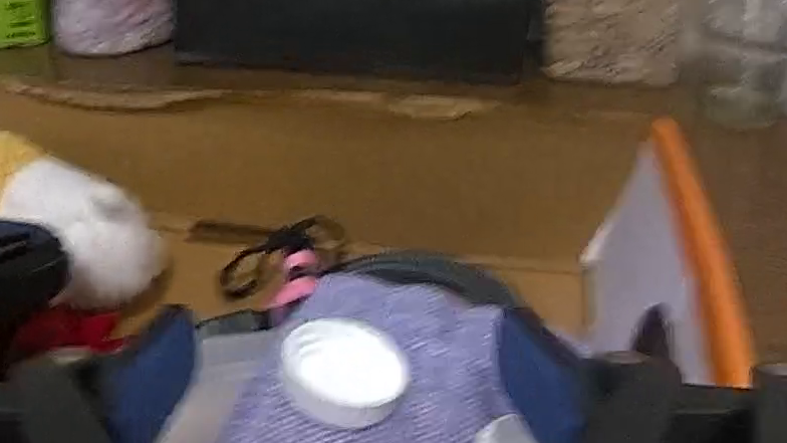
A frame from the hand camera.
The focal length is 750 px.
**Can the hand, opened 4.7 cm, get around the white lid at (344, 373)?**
yes

